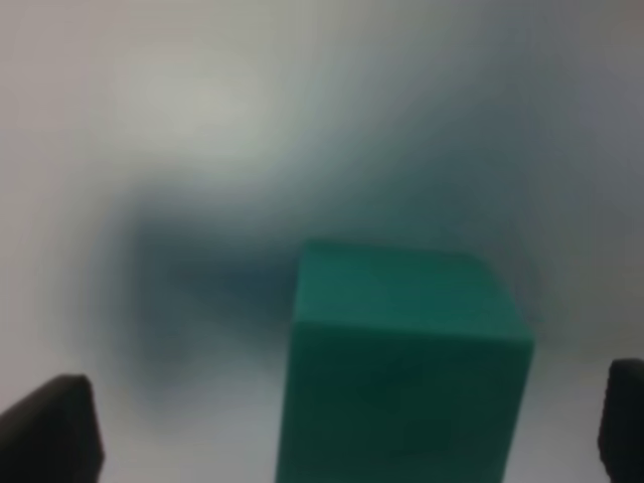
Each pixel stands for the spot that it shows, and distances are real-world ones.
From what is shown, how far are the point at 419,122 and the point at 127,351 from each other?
96mm

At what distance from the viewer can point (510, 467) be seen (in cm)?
16.8

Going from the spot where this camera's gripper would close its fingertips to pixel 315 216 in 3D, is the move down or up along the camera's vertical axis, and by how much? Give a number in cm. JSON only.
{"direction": "up", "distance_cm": 3.8}

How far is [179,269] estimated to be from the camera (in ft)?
0.509

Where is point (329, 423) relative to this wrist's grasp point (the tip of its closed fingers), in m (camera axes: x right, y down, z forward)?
(-0.003, 0.002, -0.007)

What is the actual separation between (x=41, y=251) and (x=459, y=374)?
10.8 cm

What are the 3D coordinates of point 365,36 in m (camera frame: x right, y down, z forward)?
(0.010, -0.047, 0.138)

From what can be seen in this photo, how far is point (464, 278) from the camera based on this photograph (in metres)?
0.137

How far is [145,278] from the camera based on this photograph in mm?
156

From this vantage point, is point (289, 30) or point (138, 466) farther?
point (138, 466)

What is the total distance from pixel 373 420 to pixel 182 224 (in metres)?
0.070

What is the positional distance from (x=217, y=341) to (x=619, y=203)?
106 mm

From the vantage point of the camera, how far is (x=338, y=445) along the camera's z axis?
0.114m

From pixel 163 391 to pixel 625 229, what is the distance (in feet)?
0.412

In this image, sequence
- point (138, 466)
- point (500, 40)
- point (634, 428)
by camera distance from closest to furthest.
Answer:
point (634, 428), point (500, 40), point (138, 466)

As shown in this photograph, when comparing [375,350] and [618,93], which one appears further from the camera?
[618,93]

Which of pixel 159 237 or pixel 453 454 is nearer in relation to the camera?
pixel 453 454

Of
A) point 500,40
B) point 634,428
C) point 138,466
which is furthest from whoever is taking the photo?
point 138,466

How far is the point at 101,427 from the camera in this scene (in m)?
0.170

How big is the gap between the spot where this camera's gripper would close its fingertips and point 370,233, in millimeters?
46

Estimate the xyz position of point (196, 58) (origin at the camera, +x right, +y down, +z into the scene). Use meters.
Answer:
(-0.028, -0.043, 0.140)

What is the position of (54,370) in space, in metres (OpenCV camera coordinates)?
(-0.071, 0.034, 0.165)

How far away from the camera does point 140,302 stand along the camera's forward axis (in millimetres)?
158

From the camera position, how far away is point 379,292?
0.122 metres

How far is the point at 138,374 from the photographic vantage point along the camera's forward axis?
0.164 m

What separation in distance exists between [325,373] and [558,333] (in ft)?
0.250

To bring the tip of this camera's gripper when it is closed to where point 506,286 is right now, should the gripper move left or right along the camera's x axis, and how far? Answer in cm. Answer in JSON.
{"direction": "right", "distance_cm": 4.2}
